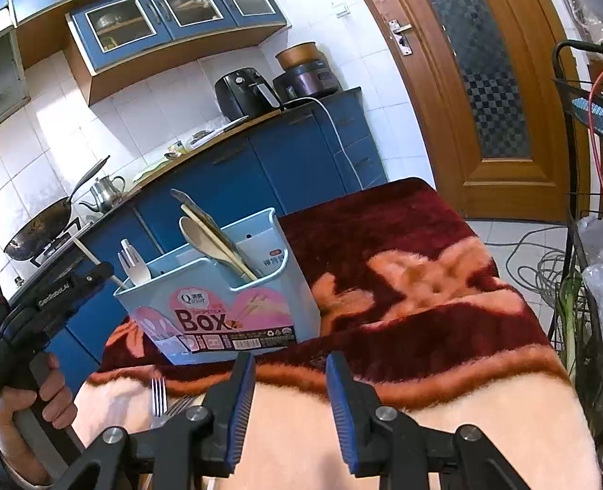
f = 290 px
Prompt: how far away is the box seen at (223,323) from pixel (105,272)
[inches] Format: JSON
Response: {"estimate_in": 5.2}

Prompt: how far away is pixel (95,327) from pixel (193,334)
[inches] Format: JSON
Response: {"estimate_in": 25.3}

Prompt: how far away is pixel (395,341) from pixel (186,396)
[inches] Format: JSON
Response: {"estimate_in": 7.9}

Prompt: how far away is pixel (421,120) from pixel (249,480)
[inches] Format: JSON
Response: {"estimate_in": 56.1}

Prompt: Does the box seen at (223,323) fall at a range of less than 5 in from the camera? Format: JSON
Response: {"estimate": false}

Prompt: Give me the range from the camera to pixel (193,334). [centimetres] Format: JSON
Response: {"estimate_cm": 25.4}

